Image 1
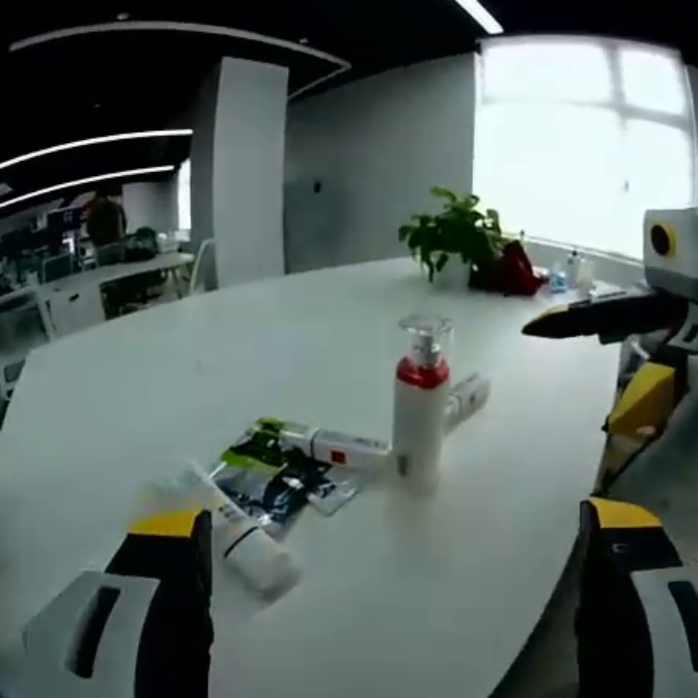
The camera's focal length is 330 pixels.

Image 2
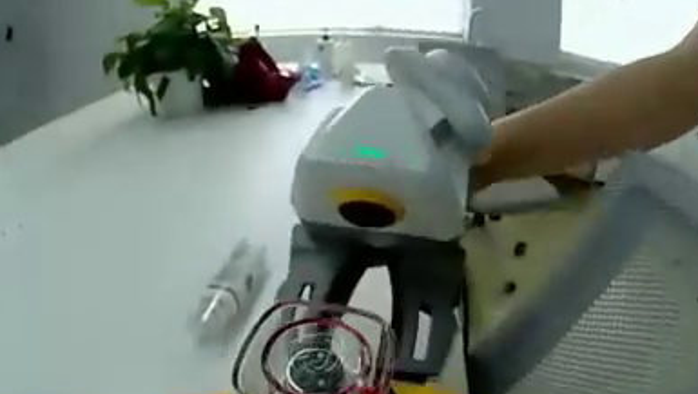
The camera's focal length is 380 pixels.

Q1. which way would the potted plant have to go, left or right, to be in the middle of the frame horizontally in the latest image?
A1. Right

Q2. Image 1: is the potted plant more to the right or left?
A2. Right

